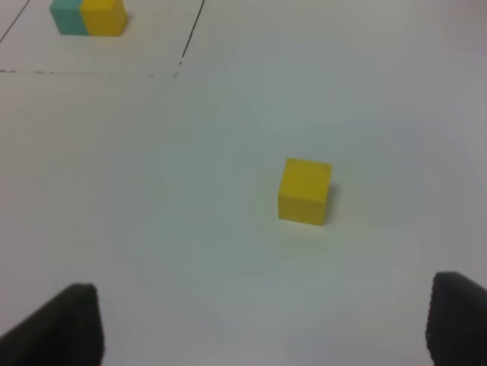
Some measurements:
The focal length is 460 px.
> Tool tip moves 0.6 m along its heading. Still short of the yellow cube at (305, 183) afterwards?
nope
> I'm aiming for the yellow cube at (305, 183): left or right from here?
right
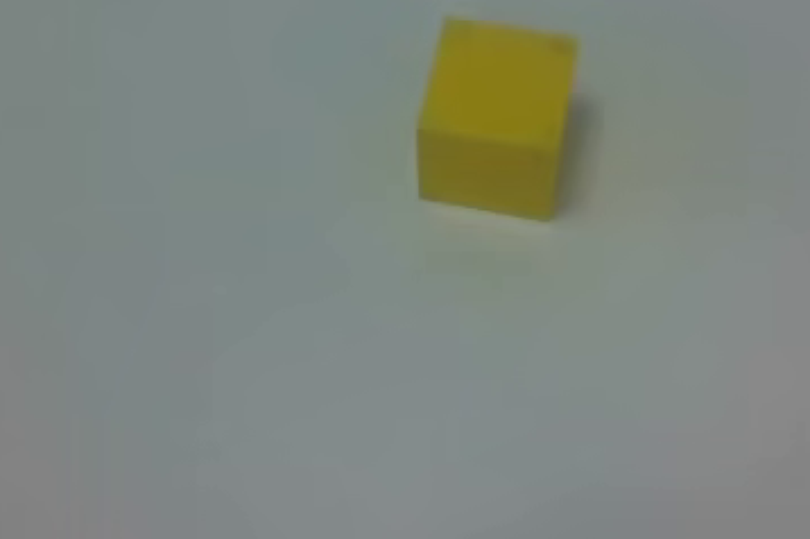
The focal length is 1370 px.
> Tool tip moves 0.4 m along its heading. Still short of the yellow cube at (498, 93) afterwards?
nope
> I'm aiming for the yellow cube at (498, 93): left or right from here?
right
